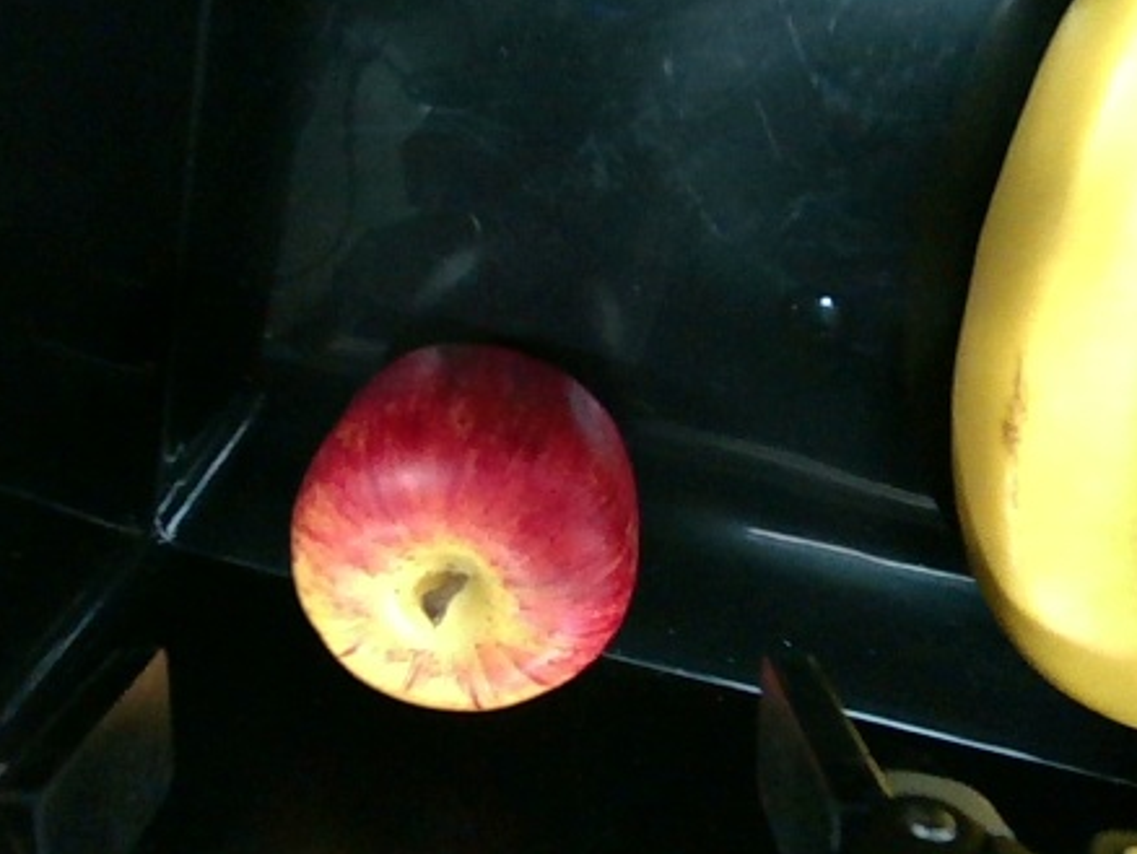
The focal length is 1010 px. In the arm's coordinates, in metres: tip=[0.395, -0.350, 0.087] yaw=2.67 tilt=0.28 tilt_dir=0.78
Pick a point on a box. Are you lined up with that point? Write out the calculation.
Box: pixel (55, 214)
Going straight down, the gripper lands at: (487, 599)
Error right in the picture: about -0.078 m
Error up in the picture: about 0.073 m
Picture right, in the arm's axes = (cos(yaw), sin(yaw)) = (cos(2.67), sin(2.67)) = (-0.891, 0.454)
Picture up, in the arm's axes = (-sin(yaw), cos(yaw)) = (-0.454, -0.891)
Move = error right * picture right + error up * picture up = -0.078 * (-0.891, 0.454) + 0.073 * (-0.454, -0.891) = (0.036, -0.100) m
New position = tip + move = (0.395, -0.350) + (0.036, -0.100) = (0.431, -0.450) m
Distance to move = sqrt(0.036^2 + (-0.100)^2) = 0.106 m
Lined up (within 0.02 m)? 0.106 >= 0.02, so no
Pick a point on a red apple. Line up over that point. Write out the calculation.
Red apple: pixel (463, 525)
Going straight down, the gripper lands at: (487, 599)
Error right in the picture: about -0.005 m
Error up in the picture: about 0.016 m
Picture right, in the arm's axes = (cos(yaw), sin(yaw)) = (cos(2.67), sin(2.67)) = (-0.891, 0.454)
Picture up, in the arm's axes = (-sin(yaw), cos(yaw)) = (-0.454, -0.891)
Move = error right * picture right + error up * picture up = -0.005 * (-0.891, 0.454) + 0.016 * (-0.454, -0.891) = (-0.003, -0.017) m
New position = tip + move = (0.395, -0.350) + (-0.003, -0.017) = (0.392, -0.367) m
Distance to move = sqrt((-0.003)^2 + (-0.017)^2) = 0.017 m
Lined up to begin with (within 0.02 m)? 0.017 < 0.02, so yes
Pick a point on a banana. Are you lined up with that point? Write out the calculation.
Banana: pixel (1117, 320)
Going straight down, the gripper lands at: (487, 599)
Error right in the picture: about 0.117 m
Error up in the picture: about 0.051 m
Picture right, in the arm's axes = (cos(yaw), sin(yaw)) = (cos(2.67), sin(2.67)) = (-0.891, 0.454)
Picture up, in the arm's axes = (-sin(yaw), cos(yaw)) = (-0.454, -0.891)
Move = error right * picture right + error up * picture up = 0.117 * (-0.891, 0.454) + 0.051 * (-0.454, -0.891) = (-0.127, 0.008) m
New position = tip + move = (0.395, -0.350) + (-0.127, 0.008) = (0.268, -0.342) m
Distance to move = sqrt((-0.127)^2 + 0.008^2) = 0.127 m
Lined up (within 0.02 m)? 0.127 >= 0.02, so no
